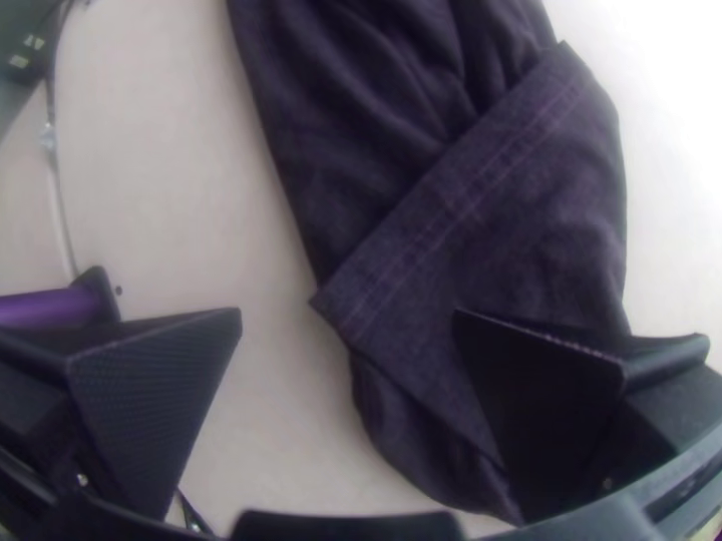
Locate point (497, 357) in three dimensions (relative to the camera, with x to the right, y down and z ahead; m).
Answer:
(0.035, 0.023, 0.083)

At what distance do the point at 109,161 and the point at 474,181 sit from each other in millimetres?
237

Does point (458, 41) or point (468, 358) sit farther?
point (458, 41)

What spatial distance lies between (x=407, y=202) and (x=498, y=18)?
0.332 ft

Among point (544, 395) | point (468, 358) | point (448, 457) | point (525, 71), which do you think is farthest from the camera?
point (448, 457)

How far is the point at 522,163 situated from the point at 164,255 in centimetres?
20.1

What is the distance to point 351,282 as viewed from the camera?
0.15m

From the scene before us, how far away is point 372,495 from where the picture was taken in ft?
0.60

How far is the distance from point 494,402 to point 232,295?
14.7 centimetres

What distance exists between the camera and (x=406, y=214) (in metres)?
0.14

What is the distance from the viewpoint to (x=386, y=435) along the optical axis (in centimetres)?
16.0

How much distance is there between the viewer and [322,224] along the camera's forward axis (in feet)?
0.51

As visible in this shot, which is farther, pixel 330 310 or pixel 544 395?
pixel 330 310

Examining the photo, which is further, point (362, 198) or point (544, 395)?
point (362, 198)

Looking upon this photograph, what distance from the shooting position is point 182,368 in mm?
72

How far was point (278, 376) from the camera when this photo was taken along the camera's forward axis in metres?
0.18

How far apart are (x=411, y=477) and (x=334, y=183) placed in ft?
0.52

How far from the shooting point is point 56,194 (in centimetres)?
20.3

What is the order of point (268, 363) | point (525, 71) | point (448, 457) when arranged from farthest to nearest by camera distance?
point (268, 363), point (448, 457), point (525, 71)

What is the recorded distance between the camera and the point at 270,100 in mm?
150

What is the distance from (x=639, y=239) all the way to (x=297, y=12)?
223 millimetres

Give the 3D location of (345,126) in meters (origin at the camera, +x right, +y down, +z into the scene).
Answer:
(-0.007, -0.063, 0.143)

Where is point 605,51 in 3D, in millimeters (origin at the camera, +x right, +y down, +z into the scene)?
(151, -125, 136)
